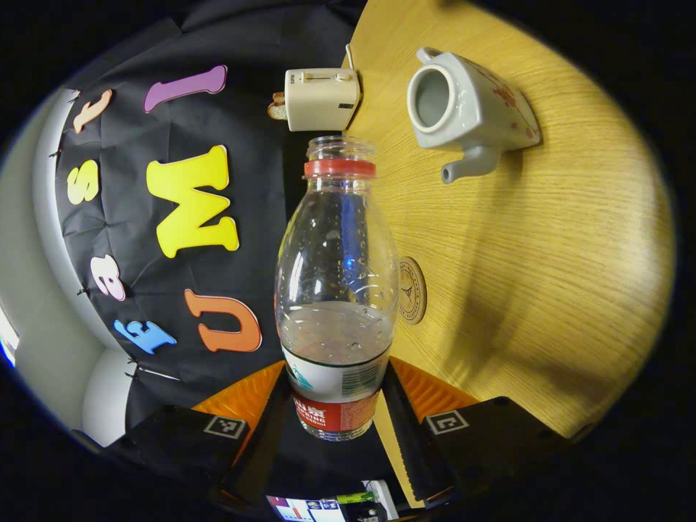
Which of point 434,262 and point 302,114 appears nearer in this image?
point 434,262

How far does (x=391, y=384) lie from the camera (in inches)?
4.33

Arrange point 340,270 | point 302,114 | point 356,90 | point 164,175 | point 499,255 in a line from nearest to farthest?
1. point 340,270
2. point 499,255
3. point 356,90
4. point 302,114
5. point 164,175

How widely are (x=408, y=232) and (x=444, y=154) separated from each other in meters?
0.13

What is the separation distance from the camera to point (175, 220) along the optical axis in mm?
529

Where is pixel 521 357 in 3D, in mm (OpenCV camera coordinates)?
(122, 75, 114)

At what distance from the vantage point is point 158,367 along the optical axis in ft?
2.37

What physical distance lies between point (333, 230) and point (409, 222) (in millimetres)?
218

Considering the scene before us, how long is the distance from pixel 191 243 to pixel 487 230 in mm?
691

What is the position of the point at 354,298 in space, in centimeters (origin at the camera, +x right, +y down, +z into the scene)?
(0.3, 1.6, 8.7)

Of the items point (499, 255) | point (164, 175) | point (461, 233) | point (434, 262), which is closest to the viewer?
point (499, 255)

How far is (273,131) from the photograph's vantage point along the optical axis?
50.1 centimetres

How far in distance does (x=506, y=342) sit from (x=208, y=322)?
0.82m

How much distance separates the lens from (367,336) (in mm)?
91

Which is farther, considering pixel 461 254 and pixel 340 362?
pixel 461 254

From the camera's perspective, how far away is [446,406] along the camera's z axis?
0.08 meters

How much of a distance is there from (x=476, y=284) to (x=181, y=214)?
2.310 feet

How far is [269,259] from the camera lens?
0.61m

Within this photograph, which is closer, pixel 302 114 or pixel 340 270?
pixel 340 270

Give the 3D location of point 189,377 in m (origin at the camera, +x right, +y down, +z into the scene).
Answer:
(-0.709, 0.593, 0.735)

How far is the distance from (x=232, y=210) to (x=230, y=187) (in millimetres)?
72

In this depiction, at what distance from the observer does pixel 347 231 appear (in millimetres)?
87

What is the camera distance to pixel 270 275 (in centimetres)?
62.3
